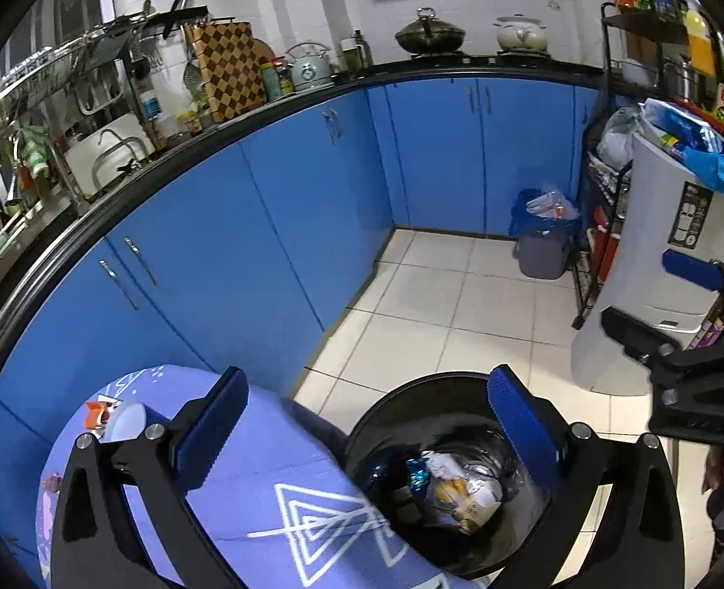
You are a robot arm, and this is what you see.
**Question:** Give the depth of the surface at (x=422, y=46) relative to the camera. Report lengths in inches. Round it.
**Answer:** ~36 in

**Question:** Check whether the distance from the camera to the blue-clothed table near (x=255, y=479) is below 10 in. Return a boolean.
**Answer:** true

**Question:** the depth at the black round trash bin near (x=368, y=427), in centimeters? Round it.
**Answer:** ~29 cm

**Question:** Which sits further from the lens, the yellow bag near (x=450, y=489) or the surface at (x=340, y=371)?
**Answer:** the surface at (x=340, y=371)

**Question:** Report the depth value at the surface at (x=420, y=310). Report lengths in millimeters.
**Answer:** ~1068 mm

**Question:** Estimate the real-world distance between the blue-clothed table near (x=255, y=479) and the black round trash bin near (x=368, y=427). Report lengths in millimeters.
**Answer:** ~136 mm

